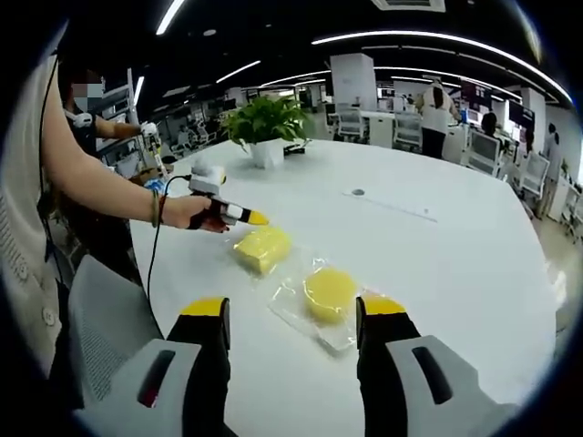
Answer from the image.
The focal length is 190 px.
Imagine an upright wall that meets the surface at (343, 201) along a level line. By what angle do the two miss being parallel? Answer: About 90°.
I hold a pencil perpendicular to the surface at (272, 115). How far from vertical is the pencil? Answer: About 77°.
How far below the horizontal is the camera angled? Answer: About 34°.
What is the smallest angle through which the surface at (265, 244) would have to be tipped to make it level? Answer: About 1°.
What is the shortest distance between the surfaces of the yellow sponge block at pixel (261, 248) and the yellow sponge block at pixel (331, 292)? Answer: About 8.7 cm.
